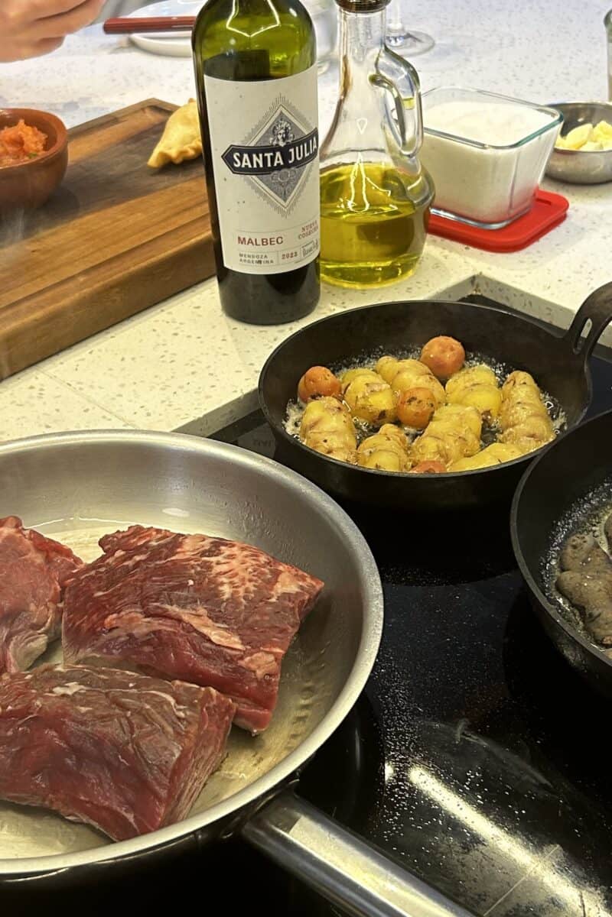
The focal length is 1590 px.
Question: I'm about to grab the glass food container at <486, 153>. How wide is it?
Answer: 10.3 centimetres

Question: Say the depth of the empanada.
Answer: 121.9 centimetres

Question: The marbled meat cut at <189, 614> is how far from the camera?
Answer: 82.5 centimetres

